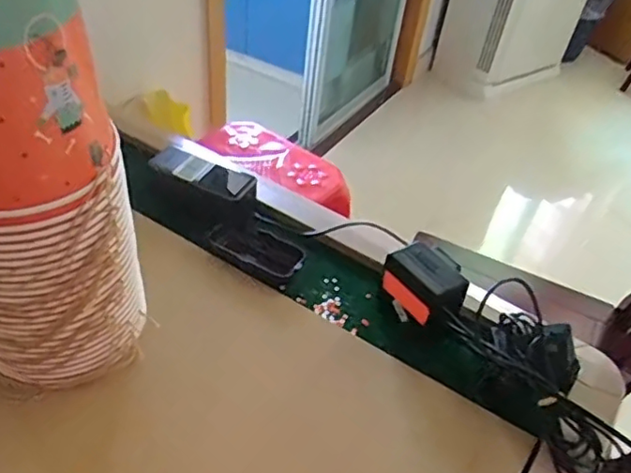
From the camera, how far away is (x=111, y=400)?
0.59 m

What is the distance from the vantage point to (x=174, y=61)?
1438 millimetres

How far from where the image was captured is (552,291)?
117.6cm

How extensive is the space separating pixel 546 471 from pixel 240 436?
0.29m

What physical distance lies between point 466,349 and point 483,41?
2448 mm

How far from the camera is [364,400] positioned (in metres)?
0.57

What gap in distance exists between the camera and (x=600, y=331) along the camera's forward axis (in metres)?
1.14

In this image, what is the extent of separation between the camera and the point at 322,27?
222.9 centimetres

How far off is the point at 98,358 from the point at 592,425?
44.0cm

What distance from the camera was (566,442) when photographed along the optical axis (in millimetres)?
525

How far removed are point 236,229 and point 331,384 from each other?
0.718ft

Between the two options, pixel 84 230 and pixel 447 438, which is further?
pixel 447 438

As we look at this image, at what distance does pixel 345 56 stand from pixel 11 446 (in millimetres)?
2139

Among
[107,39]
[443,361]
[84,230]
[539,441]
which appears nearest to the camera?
[84,230]

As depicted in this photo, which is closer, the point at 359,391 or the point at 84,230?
the point at 84,230

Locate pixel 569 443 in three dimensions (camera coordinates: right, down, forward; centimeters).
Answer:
(22.3, 18.4, 52.2)

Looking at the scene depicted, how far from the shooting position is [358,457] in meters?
0.58

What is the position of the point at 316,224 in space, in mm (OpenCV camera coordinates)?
(0, -9, 726)

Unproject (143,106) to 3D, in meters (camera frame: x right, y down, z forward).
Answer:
(-0.359, -0.261, 1.268)

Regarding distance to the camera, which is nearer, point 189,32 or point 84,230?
point 84,230

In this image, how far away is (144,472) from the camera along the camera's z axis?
1.913 ft

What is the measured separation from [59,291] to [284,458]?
0.947ft

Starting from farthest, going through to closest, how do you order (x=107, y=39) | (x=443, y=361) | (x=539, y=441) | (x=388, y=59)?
1. (x=388, y=59)
2. (x=107, y=39)
3. (x=443, y=361)
4. (x=539, y=441)
